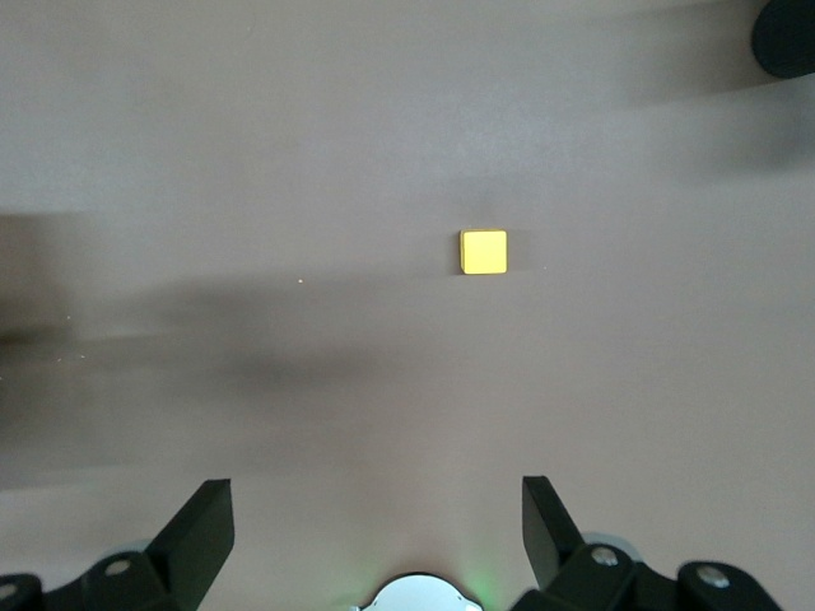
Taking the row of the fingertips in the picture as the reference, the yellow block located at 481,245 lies above it.
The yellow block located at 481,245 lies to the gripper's right.
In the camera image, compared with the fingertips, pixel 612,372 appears higher.
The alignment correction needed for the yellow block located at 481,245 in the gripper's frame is 9.8 centimetres right and 8.4 centimetres up.
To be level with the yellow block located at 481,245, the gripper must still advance 42.3 centimetres.
